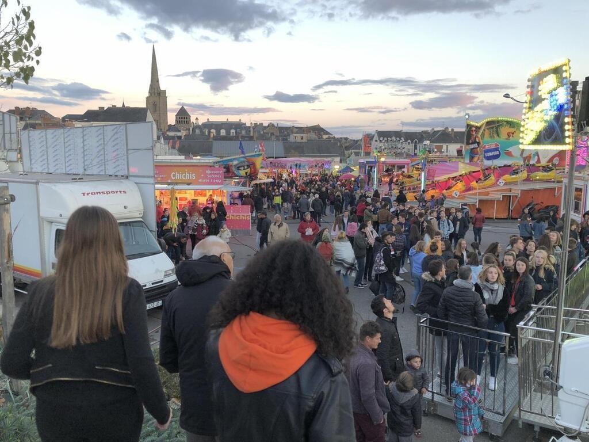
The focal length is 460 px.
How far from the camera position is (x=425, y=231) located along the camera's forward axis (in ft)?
38.3

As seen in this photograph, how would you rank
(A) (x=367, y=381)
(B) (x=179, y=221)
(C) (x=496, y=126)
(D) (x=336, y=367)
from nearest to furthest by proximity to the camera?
(D) (x=336, y=367)
(A) (x=367, y=381)
(B) (x=179, y=221)
(C) (x=496, y=126)

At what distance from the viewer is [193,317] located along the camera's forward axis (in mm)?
2592

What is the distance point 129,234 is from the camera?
9.22 m

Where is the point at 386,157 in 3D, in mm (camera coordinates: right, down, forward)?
(10192, -7061, 51594)

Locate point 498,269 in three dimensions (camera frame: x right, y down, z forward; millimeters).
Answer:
(2927, 696, 6648)

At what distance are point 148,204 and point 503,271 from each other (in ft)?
23.0

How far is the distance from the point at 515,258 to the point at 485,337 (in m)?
1.74

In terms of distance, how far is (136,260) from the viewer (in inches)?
341

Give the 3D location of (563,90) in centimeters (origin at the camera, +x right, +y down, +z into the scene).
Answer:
(342, -167, 591)

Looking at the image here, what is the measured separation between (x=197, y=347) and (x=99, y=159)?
29.7 ft

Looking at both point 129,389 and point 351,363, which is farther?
point 351,363

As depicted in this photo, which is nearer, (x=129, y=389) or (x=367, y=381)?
(x=129, y=389)

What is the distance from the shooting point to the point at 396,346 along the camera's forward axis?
15.3ft

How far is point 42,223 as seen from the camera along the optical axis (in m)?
9.01

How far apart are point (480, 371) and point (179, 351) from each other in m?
4.52

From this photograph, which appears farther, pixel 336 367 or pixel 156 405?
pixel 156 405

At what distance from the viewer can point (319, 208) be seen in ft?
68.2

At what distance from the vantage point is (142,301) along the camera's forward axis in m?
2.11

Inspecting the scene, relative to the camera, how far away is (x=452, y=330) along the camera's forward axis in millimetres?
5730

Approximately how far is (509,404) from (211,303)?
4.41 meters

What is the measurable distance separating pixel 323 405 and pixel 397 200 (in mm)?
18154

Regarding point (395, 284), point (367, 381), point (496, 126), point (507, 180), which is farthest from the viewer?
point (496, 126)
